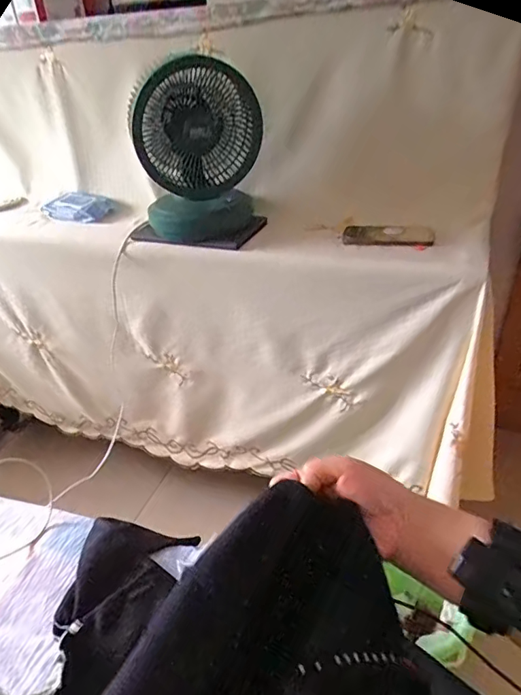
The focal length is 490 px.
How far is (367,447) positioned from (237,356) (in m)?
0.338

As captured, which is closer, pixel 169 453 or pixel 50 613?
pixel 50 613

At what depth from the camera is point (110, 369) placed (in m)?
1.216

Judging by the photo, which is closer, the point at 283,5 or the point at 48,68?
the point at 283,5

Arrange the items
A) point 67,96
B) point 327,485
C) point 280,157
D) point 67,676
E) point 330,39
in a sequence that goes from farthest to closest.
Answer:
point 67,96 > point 280,157 > point 330,39 > point 67,676 > point 327,485

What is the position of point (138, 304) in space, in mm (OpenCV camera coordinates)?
(-268, -93, 1071)

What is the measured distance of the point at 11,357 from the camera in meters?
1.325

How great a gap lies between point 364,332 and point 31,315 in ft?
2.722

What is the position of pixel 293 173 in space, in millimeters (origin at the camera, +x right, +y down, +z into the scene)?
(73, -382, 1072)

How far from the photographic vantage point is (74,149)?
1.220 meters

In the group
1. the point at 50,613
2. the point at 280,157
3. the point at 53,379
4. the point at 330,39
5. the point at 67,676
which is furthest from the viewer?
the point at 53,379

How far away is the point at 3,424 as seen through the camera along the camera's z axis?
1.685 metres

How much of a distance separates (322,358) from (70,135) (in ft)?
2.762

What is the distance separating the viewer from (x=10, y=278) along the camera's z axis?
1.179m

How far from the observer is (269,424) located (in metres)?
1.119

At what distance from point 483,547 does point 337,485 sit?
0.114 m

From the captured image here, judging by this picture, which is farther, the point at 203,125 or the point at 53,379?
the point at 53,379

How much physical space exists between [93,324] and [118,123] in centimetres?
47.8

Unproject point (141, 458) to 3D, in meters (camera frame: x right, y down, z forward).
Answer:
(-0.323, 0.301, 1.320)

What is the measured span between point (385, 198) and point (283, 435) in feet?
1.843

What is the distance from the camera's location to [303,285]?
0.899 m

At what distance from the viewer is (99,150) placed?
1.204 m

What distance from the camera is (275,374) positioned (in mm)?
1028
